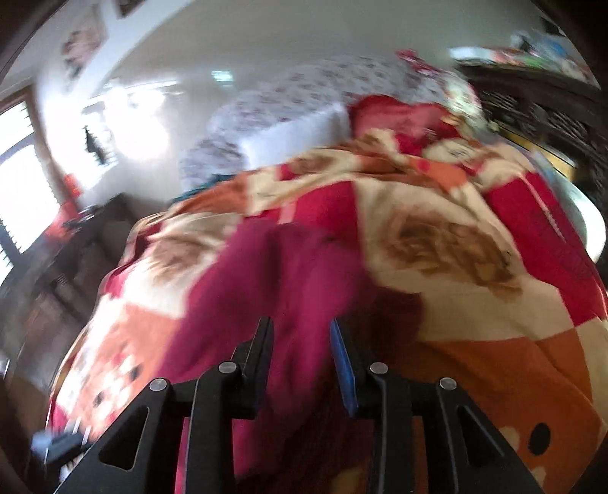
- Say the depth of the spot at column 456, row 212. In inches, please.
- It's roughly 11.7 in from the lens.
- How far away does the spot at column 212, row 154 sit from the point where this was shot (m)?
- Maybe 0.896 m.
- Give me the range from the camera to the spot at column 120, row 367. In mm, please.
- It's roughly 305 mm from the lens.
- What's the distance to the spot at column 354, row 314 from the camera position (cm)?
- Maybe 14.9 cm.
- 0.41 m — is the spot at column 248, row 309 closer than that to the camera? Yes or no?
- Yes
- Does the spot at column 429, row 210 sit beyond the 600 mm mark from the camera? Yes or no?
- No
